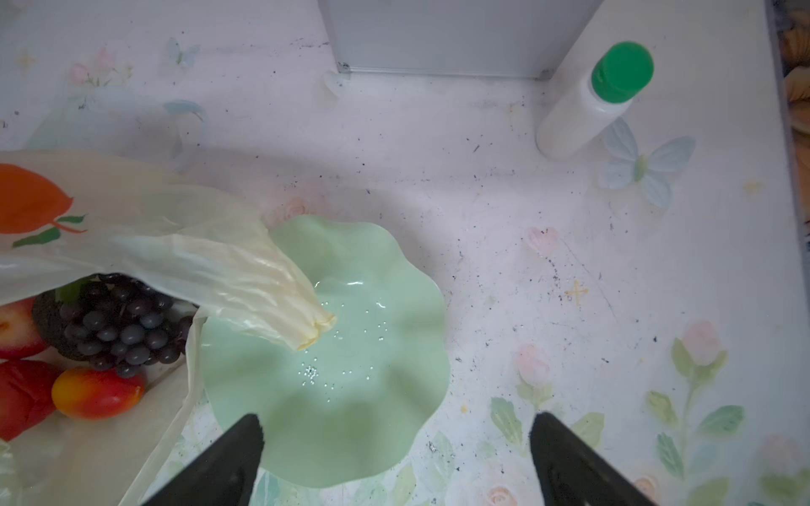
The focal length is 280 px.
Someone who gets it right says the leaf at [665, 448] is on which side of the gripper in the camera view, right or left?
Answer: Right.
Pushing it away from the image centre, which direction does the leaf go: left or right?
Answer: Right.
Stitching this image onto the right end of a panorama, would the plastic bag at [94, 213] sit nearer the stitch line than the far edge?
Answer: Yes.
